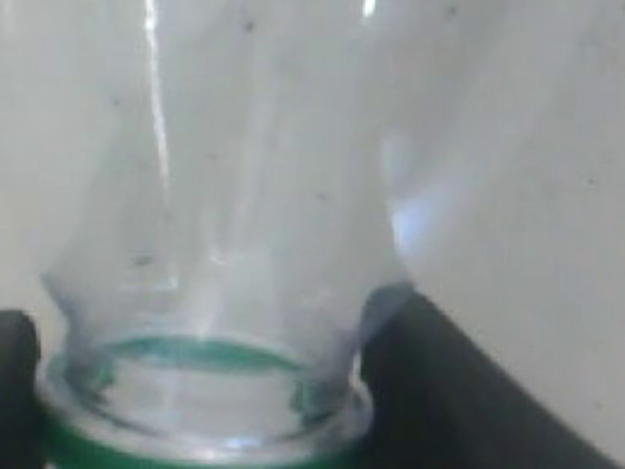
foreground pick, the point at (167, 426) vs the point at (496, 54): The point at (167, 426)
distance from the point at (558, 27) to the point at (443, 140): 2cm
the point at (534, 364) → the point at (167, 426) length: 6cm
the point at (453, 450) distance from viewpoint: 10cm
the point at (558, 27) camera distance: 15cm
the point at (431, 263) z-depth: 16cm
